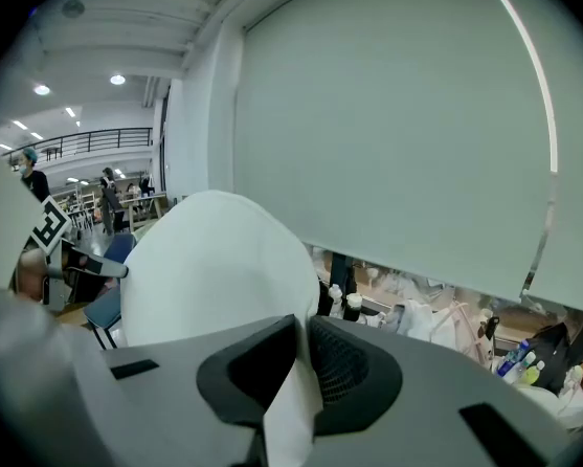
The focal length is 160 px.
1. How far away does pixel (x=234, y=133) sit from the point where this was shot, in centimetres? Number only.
108.2
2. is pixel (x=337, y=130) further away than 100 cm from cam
No.
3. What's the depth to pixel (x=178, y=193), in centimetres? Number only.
178.1
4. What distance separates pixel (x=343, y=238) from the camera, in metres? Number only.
0.673
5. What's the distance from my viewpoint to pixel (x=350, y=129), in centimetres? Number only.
55.5
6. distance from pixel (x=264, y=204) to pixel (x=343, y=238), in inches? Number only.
21.8
